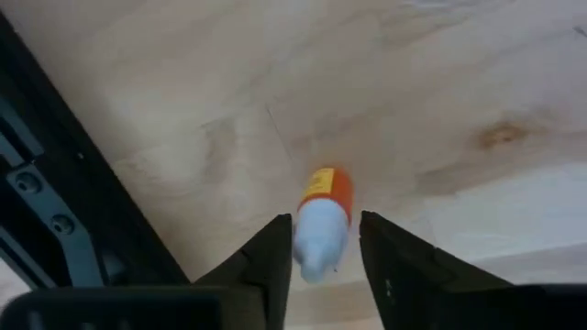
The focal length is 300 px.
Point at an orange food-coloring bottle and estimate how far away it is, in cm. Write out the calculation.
Pixel: (325, 211)
Opposite edges: (297, 221), (347, 228)
Size in pixels = √((347 − 297)² + (228 − 221)²) = 50 px
True size ≈ 1.7 cm
Depth = focal length × true size ÷ size in pixels = 300 × 1.7 ÷ 50 = 10.2 cm
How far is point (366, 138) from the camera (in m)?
0.112
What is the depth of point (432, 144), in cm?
10.9
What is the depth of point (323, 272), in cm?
8.8
